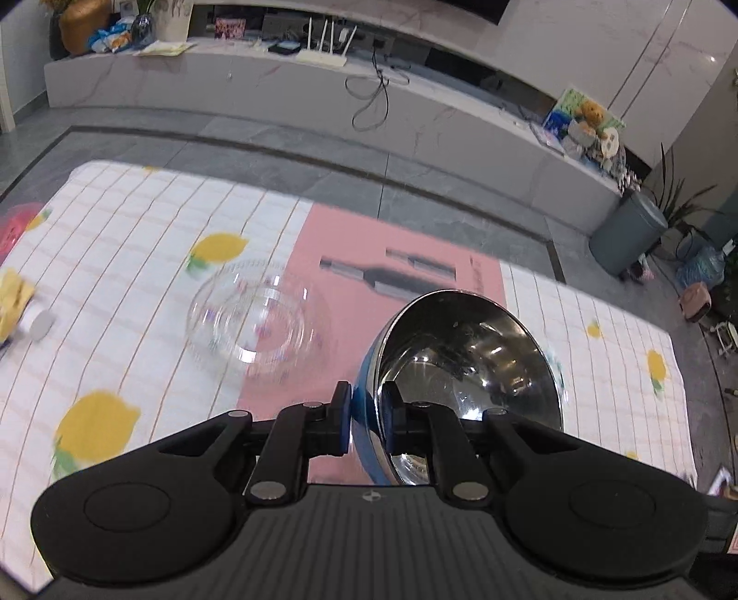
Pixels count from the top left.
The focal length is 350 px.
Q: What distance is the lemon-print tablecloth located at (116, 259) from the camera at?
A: ~337 mm
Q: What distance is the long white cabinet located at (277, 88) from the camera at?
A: ~1129 mm
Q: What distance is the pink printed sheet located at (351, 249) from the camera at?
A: ~439 mm
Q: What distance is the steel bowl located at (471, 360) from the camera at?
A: ~203 mm
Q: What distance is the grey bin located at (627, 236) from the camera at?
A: ~1225 mm
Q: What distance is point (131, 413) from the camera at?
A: ~259 mm
